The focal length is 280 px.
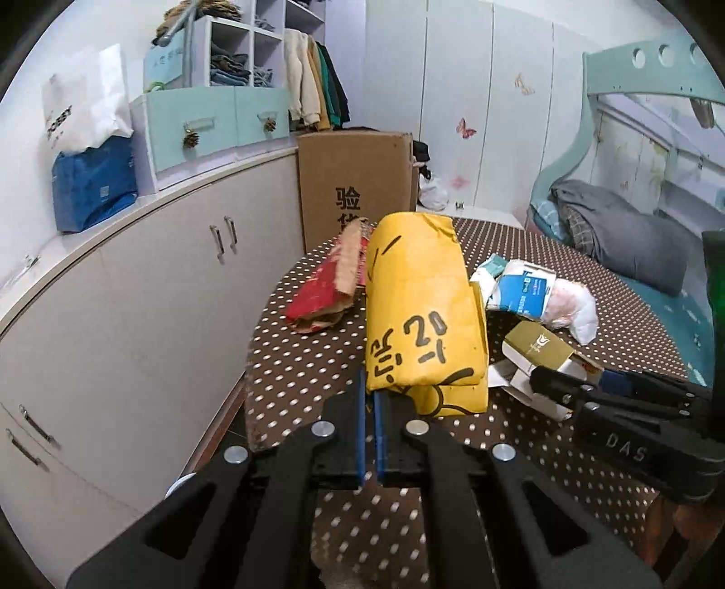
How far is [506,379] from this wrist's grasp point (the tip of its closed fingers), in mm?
124

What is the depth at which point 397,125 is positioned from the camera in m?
1.420

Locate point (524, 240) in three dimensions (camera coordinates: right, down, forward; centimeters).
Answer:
(28.8, -10.9, 43.2)

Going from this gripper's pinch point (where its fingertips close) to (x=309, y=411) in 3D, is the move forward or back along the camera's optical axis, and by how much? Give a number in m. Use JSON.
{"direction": "forward", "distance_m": 0.049}

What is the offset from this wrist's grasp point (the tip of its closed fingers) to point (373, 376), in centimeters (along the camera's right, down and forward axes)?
(0.4, -0.6, -2.5)

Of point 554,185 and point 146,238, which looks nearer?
point 146,238

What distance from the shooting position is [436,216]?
13.7 centimetres

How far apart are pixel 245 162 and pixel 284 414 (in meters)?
0.870

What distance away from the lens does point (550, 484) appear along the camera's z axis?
47 mm

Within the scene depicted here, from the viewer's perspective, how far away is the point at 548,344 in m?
0.167

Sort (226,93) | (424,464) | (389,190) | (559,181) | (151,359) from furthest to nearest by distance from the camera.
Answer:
(559,181), (389,190), (226,93), (151,359), (424,464)

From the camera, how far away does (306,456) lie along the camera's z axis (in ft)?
0.217

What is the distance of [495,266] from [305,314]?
0.790ft

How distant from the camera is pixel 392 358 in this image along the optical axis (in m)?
0.104

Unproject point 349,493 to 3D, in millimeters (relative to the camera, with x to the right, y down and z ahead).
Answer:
(-8, 110, 131)

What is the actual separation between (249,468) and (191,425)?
861 mm

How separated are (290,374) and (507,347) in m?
0.168

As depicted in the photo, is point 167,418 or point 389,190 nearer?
point 167,418

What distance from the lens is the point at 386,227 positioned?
0.139 metres

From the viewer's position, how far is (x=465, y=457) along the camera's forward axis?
0.063 meters

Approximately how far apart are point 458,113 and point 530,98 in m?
0.481

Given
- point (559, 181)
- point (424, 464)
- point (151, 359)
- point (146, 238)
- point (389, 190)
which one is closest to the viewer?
point (424, 464)

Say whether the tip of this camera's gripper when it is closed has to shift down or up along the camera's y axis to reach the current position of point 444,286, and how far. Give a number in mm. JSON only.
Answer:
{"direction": "up", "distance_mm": 41}

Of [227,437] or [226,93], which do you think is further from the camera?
[227,437]

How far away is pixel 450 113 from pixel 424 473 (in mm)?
1747

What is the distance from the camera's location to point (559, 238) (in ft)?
3.742

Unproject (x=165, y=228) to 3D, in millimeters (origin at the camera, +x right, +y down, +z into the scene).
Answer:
(-476, -173, 526)
